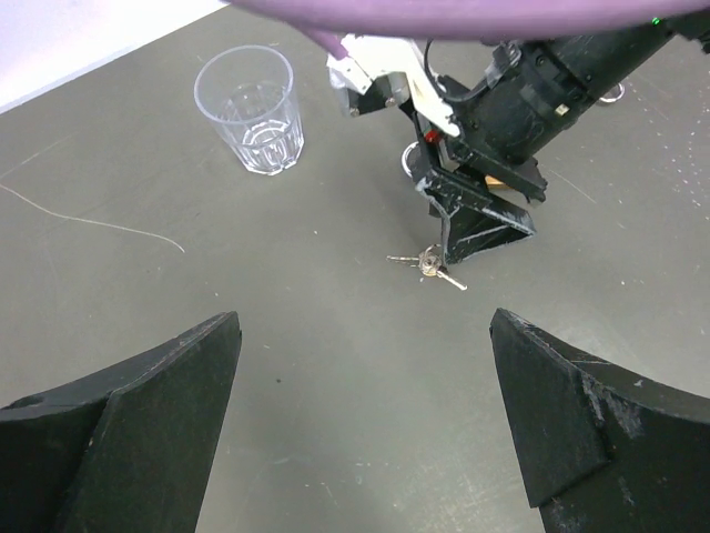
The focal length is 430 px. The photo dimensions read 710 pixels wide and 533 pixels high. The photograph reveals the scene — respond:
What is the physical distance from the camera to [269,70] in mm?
382

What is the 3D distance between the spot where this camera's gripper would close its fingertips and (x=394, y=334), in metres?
0.219

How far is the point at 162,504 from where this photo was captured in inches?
3.73

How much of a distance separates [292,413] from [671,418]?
1.035ft

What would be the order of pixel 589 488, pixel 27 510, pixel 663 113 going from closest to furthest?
1. pixel 27 510
2. pixel 589 488
3. pixel 663 113

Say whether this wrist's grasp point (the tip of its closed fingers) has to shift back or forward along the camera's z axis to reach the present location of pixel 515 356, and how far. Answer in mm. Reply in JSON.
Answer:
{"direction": "back", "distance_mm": 26}

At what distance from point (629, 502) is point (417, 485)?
11.03 inches

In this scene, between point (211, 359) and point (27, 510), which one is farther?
point (211, 359)

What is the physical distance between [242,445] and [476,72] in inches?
16.70

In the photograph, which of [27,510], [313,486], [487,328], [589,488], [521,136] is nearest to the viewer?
[27,510]

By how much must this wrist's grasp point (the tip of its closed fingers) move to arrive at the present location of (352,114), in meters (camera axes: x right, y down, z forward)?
(-0.006, -0.104, 0.091)

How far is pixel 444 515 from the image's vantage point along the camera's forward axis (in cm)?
31.3

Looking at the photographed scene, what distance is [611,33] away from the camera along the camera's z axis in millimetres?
208

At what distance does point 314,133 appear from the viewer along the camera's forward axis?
443 millimetres

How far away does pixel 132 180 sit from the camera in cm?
44.0

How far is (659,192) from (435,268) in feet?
0.714

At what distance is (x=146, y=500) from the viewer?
88mm

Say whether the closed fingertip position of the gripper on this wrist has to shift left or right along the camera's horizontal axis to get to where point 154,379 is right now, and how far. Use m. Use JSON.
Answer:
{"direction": "left", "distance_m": 0.044}

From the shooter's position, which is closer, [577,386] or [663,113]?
[577,386]

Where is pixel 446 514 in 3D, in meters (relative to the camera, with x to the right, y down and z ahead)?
(0.063, 0.180, 0.313)

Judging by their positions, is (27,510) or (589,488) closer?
(27,510)

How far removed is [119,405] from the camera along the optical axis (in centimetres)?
7.8

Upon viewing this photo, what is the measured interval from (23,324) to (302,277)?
0.260 metres

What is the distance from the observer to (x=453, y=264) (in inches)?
14.99

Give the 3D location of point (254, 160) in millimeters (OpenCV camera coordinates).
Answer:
(-99, -99, 403)

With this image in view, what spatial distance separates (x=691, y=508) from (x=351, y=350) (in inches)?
12.15

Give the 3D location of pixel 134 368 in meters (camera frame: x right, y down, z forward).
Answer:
(-0.050, 0.022, 0.095)
